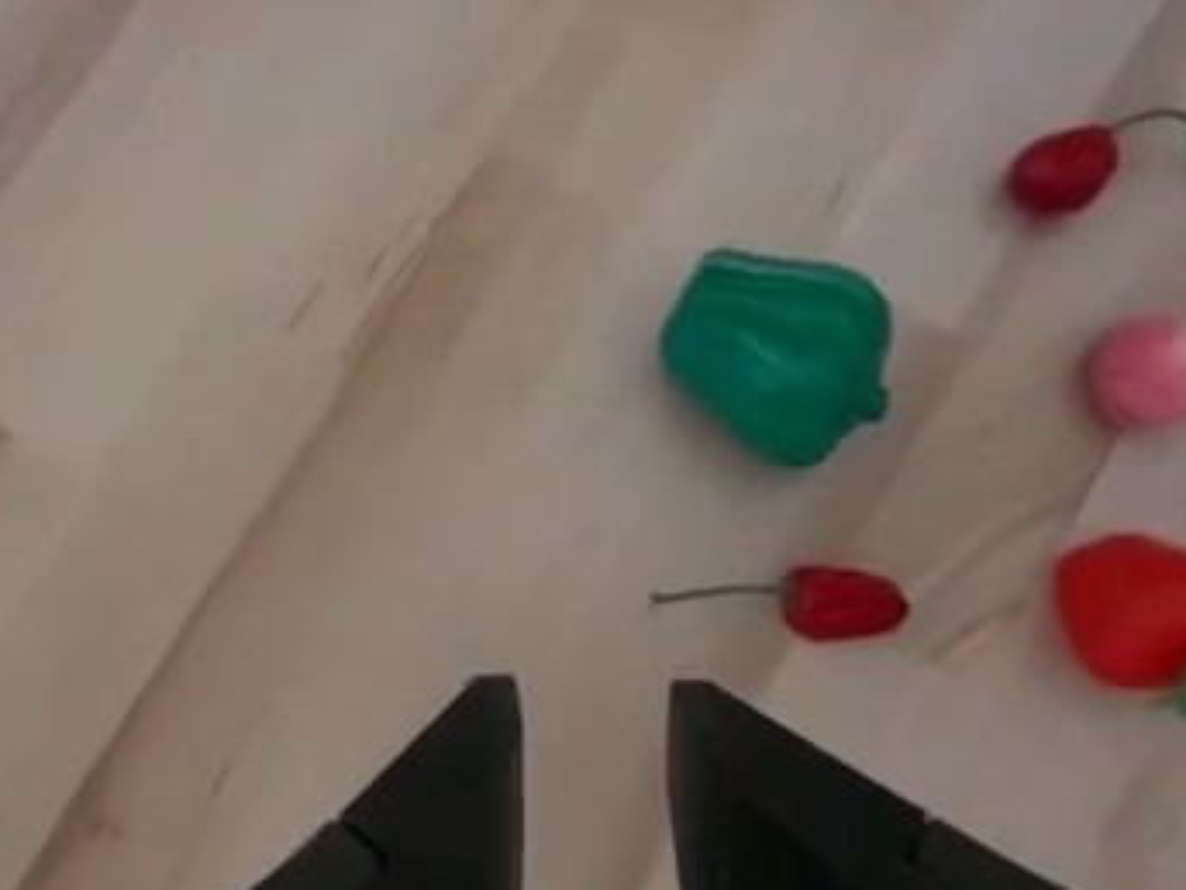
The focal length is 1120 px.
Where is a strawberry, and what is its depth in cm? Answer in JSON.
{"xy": [1146, 608], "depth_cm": 26.2}
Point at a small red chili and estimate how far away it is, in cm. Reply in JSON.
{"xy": [829, 598], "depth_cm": 28.4}
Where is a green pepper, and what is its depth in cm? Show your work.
Position in the image: (777, 353)
Endpoints: (659, 345), (884, 374)
Size in pixels = √((884 − 659)² + (374 − 345)²) = 227 px
Actual size ≈ 5.5 cm
Distance from the camera = focal length × actual size ÷ size in pixels = 1120 × 5.5 ÷ 227 = 27.1 cm
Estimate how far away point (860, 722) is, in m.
0.292
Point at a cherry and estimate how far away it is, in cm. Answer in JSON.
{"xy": [1070, 163], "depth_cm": 28.6}
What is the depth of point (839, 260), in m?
0.304
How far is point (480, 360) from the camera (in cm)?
30.4
